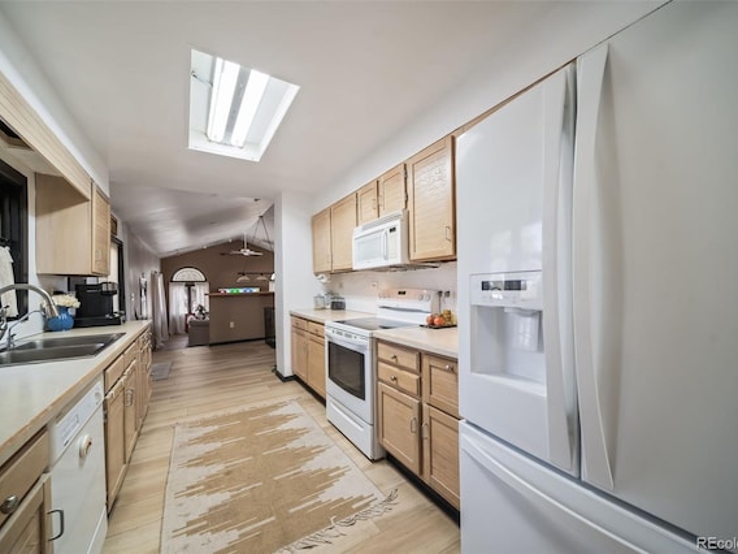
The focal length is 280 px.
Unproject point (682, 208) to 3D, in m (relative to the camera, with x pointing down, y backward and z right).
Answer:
(-0.14, -0.59, 0.64)

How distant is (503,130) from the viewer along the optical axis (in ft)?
3.08

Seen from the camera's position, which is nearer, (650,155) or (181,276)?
(650,155)

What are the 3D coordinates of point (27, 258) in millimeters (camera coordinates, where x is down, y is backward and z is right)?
(-127, -1889, -2307)

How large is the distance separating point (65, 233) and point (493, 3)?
3024 millimetres

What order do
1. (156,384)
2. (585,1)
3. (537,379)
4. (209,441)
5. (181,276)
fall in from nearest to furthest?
(537,379) → (585,1) → (209,441) → (156,384) → (181,276)

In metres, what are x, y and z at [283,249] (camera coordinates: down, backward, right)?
(-0.36, -3.63, -1.10)

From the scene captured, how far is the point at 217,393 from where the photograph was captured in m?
3.29

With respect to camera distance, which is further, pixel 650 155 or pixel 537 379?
pixel 537 379

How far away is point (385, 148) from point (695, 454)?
2491 mm

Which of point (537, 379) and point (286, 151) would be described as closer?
point (537, 379)

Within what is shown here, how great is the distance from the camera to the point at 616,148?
675 millimetres

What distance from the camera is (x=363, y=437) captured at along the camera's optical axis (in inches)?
80.5

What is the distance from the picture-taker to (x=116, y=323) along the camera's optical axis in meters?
2.47

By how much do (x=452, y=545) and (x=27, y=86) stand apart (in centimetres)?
303

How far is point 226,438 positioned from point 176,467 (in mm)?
397

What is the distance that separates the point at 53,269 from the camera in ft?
6.63

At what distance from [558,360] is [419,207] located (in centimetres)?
150

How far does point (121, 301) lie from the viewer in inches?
173

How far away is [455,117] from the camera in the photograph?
183 centimetres

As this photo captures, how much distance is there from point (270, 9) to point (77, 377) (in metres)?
1.67

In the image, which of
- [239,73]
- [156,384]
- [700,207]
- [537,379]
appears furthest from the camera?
[156,384]

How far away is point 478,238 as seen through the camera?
1021 mm
